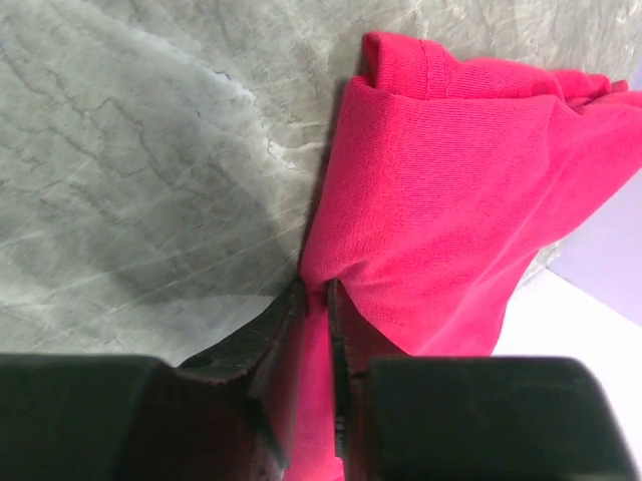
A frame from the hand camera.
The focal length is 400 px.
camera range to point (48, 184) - 7.9 centimetres
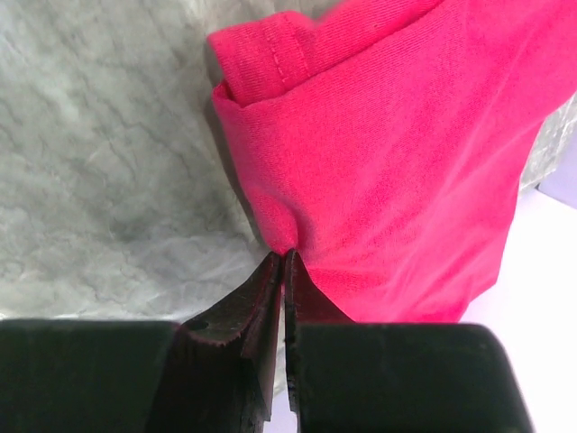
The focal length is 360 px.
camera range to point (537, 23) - 14.4 centimetres
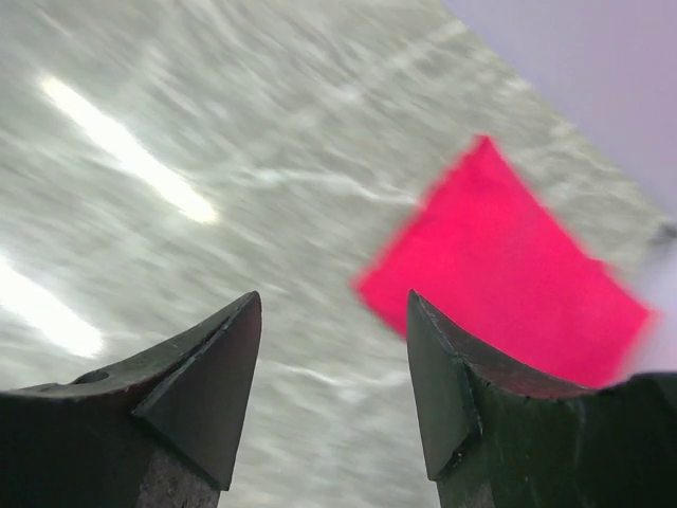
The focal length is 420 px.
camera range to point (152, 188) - 36.7 centimetres
